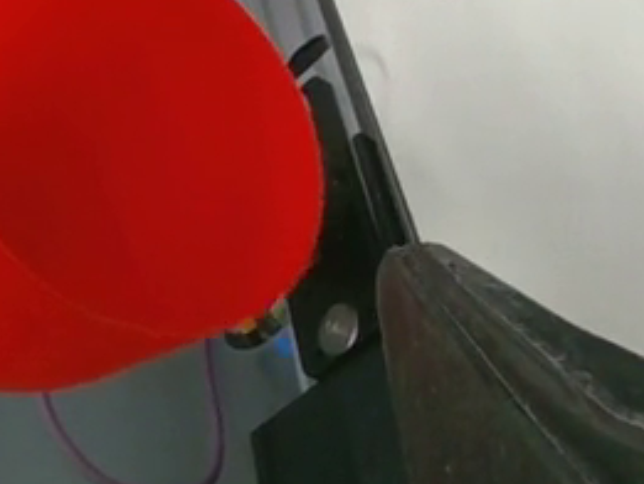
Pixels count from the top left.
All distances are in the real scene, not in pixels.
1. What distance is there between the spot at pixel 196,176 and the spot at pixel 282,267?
Around 2.5 cm, point to point.
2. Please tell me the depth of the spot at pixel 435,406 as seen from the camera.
That's 12.3 cm.
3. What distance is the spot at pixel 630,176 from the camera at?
I'd estimate 50.7 cm.
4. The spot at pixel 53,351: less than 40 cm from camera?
yes
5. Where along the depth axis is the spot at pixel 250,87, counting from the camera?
Around 21.0 cm.
